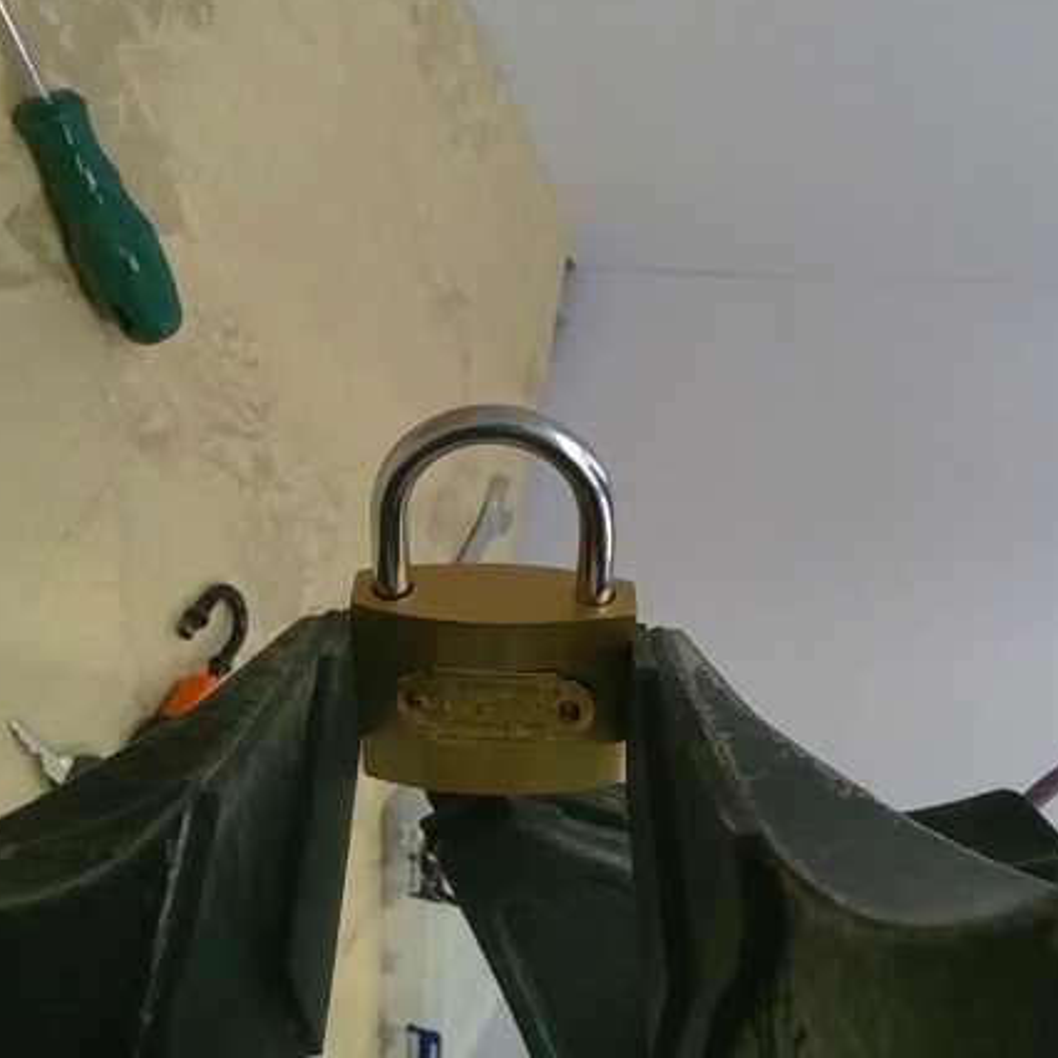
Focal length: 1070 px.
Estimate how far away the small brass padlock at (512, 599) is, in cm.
13.6
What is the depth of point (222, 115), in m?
0.432
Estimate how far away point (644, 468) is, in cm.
91.1
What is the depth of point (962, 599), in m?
0.812
